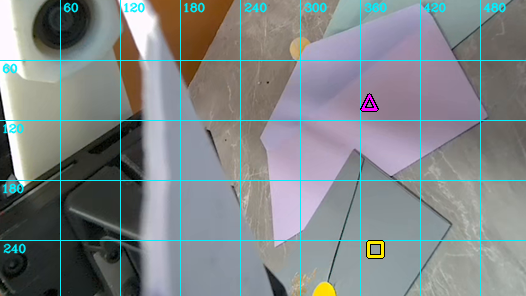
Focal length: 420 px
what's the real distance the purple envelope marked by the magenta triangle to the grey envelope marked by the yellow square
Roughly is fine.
Approx. 5 inches
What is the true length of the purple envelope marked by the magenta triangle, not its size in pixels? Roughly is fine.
Approx. 9 inches
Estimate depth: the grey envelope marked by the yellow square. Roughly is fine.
Approx. 12 inches
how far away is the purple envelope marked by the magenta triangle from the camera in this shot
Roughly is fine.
Approx. 15 inches
